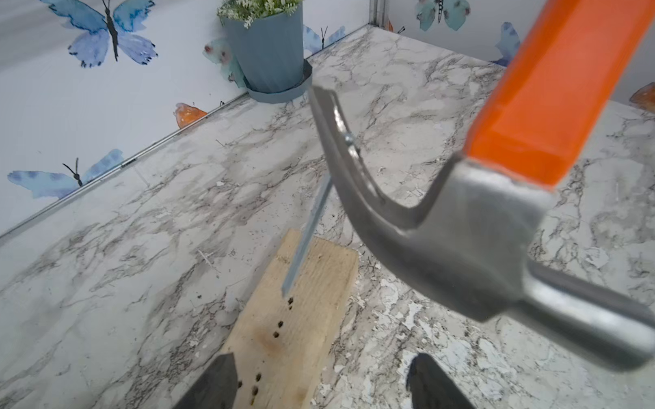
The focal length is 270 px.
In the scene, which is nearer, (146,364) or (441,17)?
(146,364)

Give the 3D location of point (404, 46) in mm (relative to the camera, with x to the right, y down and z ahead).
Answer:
(160, -313, 592)

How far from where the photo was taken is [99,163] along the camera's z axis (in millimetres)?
444

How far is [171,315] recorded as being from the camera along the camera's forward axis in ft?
0.934

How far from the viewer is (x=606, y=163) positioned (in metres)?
0.373

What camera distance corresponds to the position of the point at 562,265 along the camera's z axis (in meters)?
0.296

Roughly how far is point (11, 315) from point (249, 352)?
30.4 centimetres

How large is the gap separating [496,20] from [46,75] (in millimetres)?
745

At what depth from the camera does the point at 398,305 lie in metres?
0.280

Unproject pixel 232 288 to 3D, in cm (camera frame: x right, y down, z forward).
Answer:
(-10.6, 8.8, 29.8)

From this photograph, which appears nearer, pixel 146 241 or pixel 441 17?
pixel 146 241

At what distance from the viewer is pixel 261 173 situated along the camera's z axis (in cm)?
39.8

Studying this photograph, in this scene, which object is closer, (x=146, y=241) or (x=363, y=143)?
(x=146, y=241)

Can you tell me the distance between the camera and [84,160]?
42.7 cm

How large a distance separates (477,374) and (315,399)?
5.64 inches

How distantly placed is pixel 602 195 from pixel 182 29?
63.2 cm

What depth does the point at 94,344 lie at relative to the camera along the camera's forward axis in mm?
271

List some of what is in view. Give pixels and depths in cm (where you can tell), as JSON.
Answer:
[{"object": "pale wooden block", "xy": [293, 332], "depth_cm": 23.2}, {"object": "nail", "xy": [308, 232]}]
